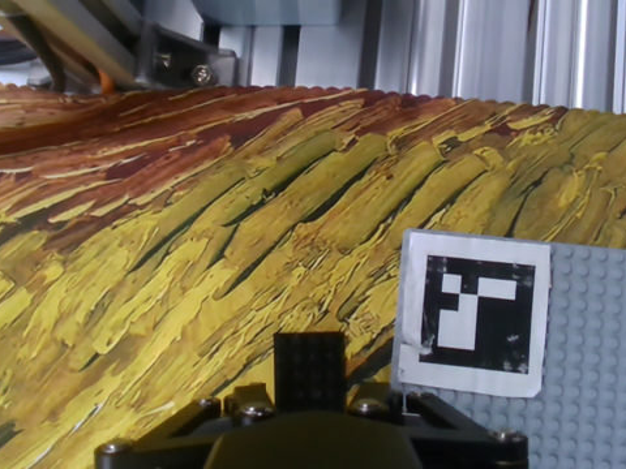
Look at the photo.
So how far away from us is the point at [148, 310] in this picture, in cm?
28.3 centimetres
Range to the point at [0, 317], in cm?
28.7 centimetres
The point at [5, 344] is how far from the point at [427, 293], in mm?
202 millimetres
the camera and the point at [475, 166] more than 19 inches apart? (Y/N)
N
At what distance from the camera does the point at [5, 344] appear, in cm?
28.6 centimetres
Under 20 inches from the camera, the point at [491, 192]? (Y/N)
Y
